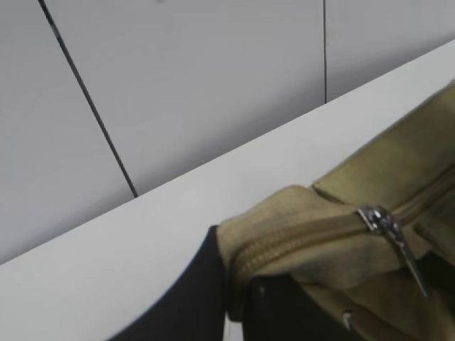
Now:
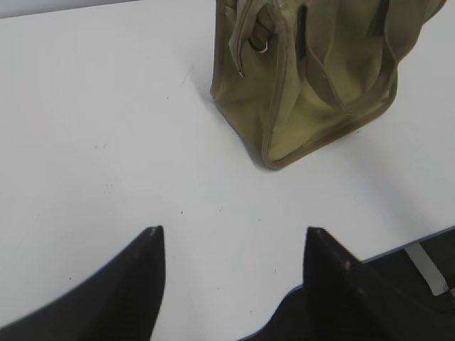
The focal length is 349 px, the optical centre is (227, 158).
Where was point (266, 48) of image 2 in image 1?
out of view
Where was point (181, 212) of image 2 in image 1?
out of view
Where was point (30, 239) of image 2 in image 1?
out of view
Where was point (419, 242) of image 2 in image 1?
out of view
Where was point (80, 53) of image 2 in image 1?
[71, 321]
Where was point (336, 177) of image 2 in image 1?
out of view
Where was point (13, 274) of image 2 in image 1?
out of view
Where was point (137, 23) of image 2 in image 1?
[144, 238]
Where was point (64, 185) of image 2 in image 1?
out of view
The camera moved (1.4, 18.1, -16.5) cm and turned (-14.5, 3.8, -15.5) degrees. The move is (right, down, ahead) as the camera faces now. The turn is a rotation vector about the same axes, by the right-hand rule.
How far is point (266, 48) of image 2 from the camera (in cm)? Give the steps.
Match in image 1: out of view, so can't triangulate
Depth: about 35.2 cm
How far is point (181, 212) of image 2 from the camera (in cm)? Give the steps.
Match in image 1: out of view, so can't triangulate
Depth: about 37.9 cm
